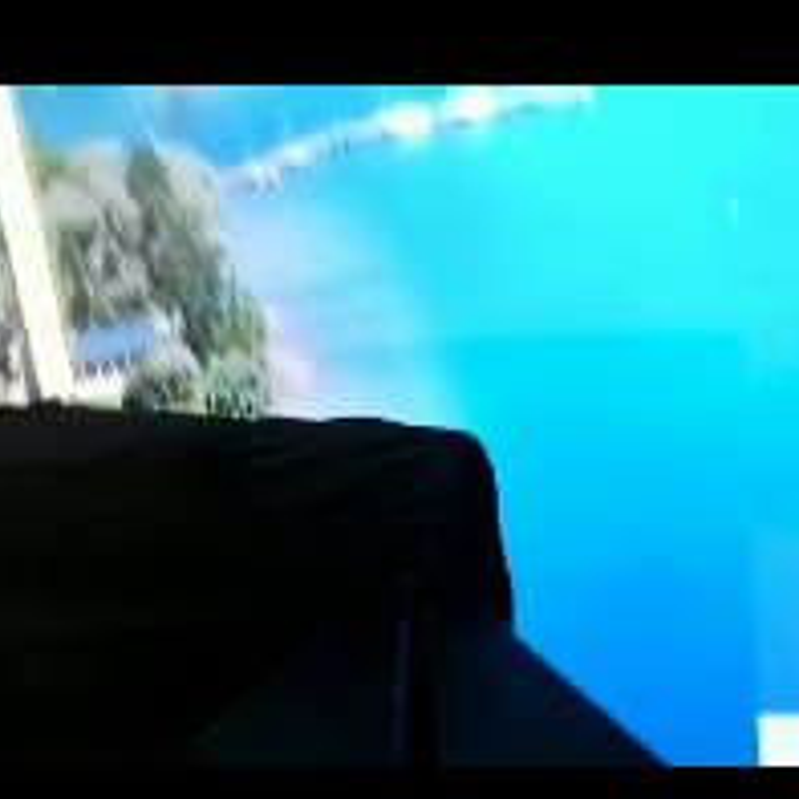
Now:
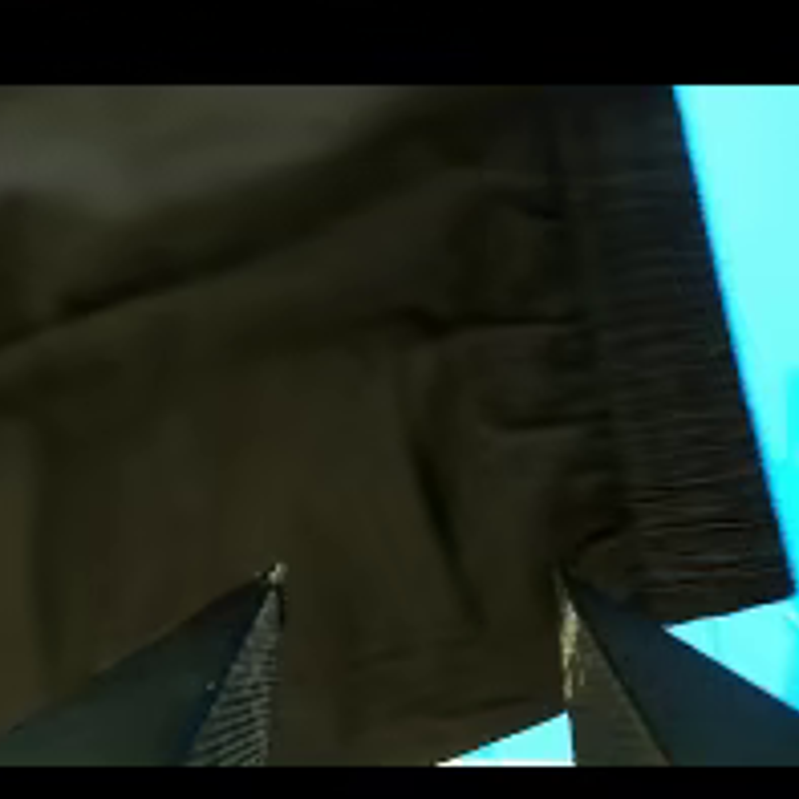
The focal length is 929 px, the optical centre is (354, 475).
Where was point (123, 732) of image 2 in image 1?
on the gripper
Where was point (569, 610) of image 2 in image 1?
on the gripper
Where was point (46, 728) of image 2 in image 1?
on the gripper
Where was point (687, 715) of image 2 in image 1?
on the gripper
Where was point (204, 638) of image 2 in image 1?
on the gripper
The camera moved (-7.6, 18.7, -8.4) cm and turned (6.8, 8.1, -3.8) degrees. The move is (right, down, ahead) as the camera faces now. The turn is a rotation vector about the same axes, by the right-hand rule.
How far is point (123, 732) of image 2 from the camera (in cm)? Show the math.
Match in image 1: it moves with the camera, so can't triangulate
Depth: about 10.6 cm
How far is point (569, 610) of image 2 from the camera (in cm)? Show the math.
Match in image 1: it moves with the camera, so can't triangulate
Depth: about 15.3 cm
